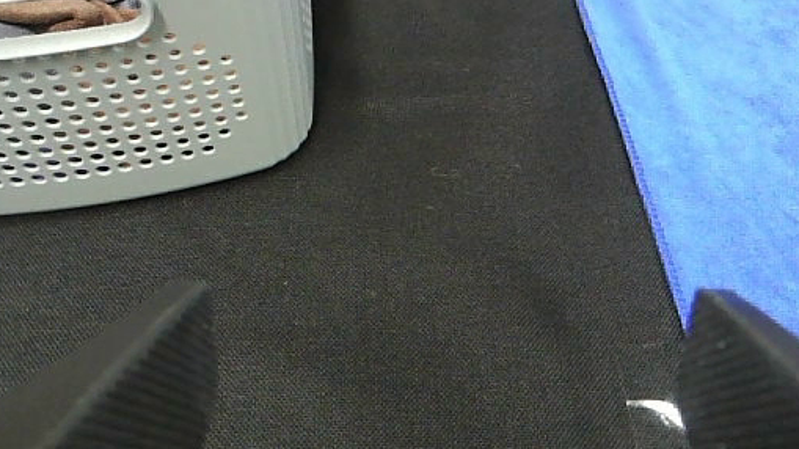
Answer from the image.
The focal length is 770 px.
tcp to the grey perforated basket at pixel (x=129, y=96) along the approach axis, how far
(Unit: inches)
9.6
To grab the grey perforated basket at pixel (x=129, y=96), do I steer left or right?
left
